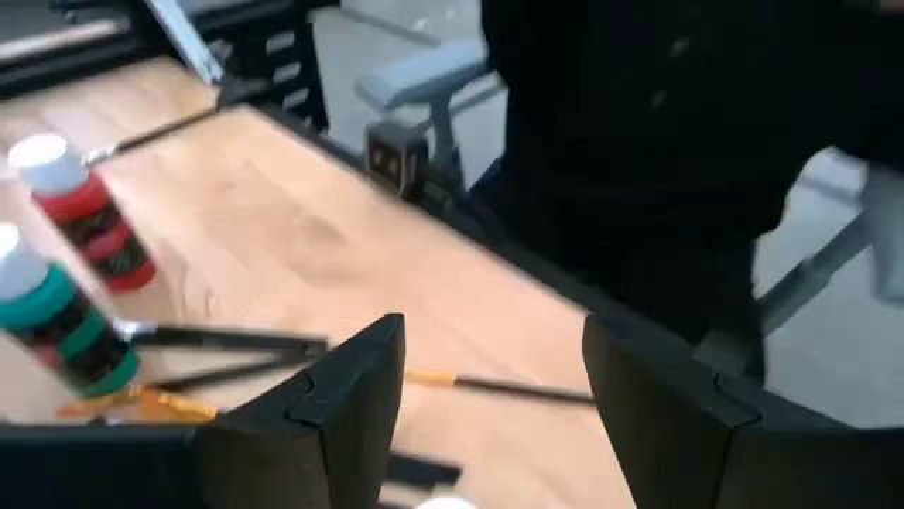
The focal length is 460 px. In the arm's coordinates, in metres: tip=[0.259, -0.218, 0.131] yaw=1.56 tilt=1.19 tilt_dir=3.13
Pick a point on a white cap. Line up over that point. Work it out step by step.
White cap: at (45, 157)
Spot straight below the gripper: below the picture
Error right in the picture ~ -0.232 m
Error up in the picture ~ 0.151 m
Picture right, in the arm's axes = (cos(yaw), sin(yaw)) = (cos(1.56), sin(1.56)) = (0.011, 1.000)
Picture up, in the arm's axes = (-sin(yaw), cos(yaw)) = (-1.000, 0.011)
Move = error right * picture right + error up * picture up = -0.232 * (0.011, 1.000) + 0.151 * (-1.000, 0.011) = (-0.154, -0.230) m
New position = tip + move = (0.259, -0.218) + (-0.154, -0.230) = (0.105, -0.448) m
Distance to move = sqrt((-0.154)**2 + (-0.230)**2) = 0.277 m
Lined up already (within 0.02 m)? 0.277 >= 0.02, so no
